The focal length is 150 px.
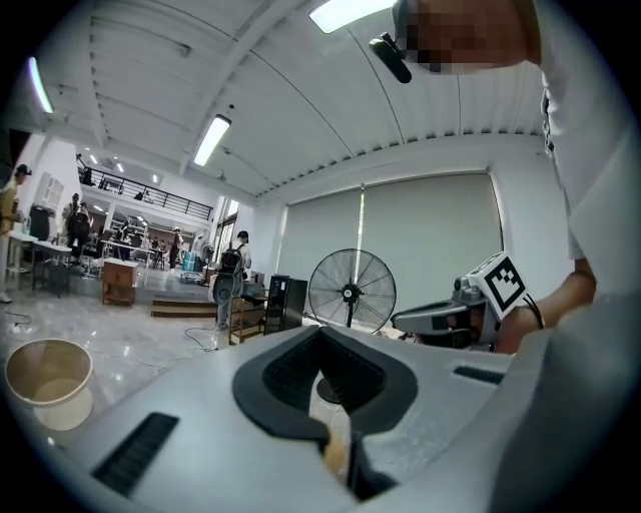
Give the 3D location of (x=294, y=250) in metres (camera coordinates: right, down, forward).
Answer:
(-0.511, -0.033, 3.041)

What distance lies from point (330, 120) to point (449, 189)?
5.785 ft

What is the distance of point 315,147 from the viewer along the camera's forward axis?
6.658ft

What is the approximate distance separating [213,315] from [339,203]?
3365 millimetres

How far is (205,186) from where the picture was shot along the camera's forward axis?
2848mm

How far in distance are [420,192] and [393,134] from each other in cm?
86.0

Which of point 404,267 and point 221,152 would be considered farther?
point 221,152

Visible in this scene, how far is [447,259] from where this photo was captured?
150.9 centimetres

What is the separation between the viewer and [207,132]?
127.6 centimetres

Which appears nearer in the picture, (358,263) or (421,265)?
(358,263)

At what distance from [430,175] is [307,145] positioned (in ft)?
5.925

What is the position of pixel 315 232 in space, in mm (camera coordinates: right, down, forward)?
(-78, -363, 2782)

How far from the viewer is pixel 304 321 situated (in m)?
2.387

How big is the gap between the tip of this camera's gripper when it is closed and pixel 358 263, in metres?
1.324

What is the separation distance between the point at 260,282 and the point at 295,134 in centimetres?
282.5

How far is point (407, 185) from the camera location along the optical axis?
1916mm

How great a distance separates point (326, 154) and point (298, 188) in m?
0.930

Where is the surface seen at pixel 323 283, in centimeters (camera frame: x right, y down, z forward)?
(2.7, 29.9, 146.6)

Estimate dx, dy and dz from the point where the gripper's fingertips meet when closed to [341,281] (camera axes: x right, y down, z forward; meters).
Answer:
(0.192, 0.221, 1.325)

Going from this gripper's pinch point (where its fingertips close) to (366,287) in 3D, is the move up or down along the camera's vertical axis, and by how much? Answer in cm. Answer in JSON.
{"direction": "down", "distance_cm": 26.9}

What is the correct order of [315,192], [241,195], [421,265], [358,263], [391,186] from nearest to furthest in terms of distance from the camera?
[358,263] < [421,265] < [391,186] < [315,192] < [241,195]

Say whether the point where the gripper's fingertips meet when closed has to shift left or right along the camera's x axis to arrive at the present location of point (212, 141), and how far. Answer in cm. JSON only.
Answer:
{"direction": "left", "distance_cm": 138.3}

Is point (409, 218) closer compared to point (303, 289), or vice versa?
point (409, 218)

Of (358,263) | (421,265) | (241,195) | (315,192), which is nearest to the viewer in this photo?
(358,263)

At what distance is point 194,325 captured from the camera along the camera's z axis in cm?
205.4

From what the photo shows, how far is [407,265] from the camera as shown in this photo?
1794 millimetres

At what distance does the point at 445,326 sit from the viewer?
14.2cm
